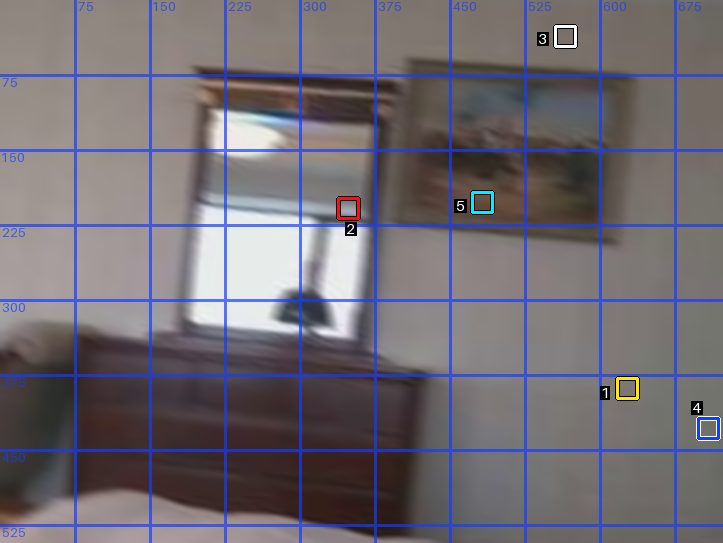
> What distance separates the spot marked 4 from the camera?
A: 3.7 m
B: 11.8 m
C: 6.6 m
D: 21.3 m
A
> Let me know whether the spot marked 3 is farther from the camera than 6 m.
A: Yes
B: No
B
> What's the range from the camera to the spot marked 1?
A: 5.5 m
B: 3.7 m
B
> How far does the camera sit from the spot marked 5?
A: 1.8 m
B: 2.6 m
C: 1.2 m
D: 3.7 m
D
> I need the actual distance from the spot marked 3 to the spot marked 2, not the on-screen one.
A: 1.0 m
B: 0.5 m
A
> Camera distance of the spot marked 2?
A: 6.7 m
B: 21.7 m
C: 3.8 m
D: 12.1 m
C
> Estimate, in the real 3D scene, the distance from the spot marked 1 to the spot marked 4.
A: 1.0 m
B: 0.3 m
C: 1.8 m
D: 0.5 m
B
